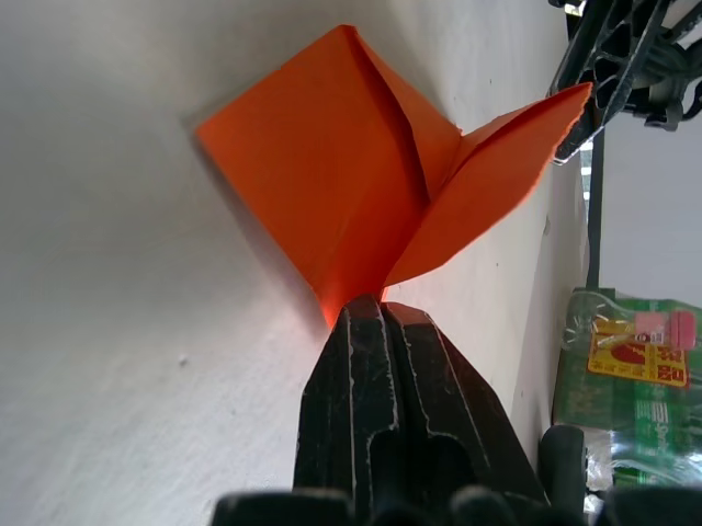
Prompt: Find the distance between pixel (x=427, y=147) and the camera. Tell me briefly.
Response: Pixel (x=427, y=147) has a depth from the camera of 5.9 in.

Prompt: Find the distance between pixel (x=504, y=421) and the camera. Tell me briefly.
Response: Pixel (x=504, y=421) has a depth from the camera of 2.4 in.

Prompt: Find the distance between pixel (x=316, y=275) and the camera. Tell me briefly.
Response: Pixel (x=316, y=275) has a depth from the camera of 4.2 in.

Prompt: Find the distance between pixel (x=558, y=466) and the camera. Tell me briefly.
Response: Pixel (x=558, y=466) has a depth from the camera of 13.7 in.

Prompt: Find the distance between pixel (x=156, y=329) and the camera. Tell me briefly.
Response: Pixel (x=156, y=329) has a depth from the camera of 2.9 in.

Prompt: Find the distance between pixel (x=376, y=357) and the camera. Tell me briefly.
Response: Pixel (x=376, y=357) has a depth from the camera of 2.8 in.

